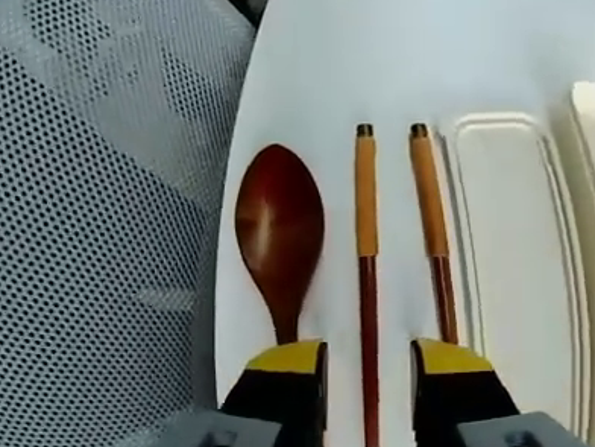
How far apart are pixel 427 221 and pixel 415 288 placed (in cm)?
2.9

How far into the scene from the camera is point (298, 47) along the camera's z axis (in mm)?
174

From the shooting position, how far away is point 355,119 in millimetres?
152

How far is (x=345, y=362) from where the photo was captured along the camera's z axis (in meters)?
0.126

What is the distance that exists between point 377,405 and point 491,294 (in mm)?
68

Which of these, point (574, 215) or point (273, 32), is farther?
point (273, 32)

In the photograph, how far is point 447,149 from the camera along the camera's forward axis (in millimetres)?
135

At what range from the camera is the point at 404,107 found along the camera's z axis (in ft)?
0.481

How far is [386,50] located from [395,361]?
161mm

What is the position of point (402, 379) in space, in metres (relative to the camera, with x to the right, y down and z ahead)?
(0.041, 0.066, 0.118)

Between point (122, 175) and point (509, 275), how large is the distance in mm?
184

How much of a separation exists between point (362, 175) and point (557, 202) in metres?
0.097

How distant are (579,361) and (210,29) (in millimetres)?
277

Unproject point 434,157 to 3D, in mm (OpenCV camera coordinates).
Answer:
(63, -30, 136)

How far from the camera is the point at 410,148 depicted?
5.47 inches

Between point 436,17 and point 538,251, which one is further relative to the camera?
point 436,17

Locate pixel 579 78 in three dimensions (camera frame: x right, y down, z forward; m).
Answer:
(0.166, -0.088, 0.123)

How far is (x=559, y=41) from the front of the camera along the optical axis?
0.431 feet

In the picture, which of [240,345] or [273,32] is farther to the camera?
[273,32]

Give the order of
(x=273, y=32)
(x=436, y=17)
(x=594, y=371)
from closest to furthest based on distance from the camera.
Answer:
(x=594, y=371) < (x=436, y=17) < (x=273, y=32)

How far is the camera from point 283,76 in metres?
0.170

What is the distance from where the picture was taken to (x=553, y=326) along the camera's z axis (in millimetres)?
103

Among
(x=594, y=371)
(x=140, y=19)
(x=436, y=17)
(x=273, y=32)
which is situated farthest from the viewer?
(x=273, y=32)
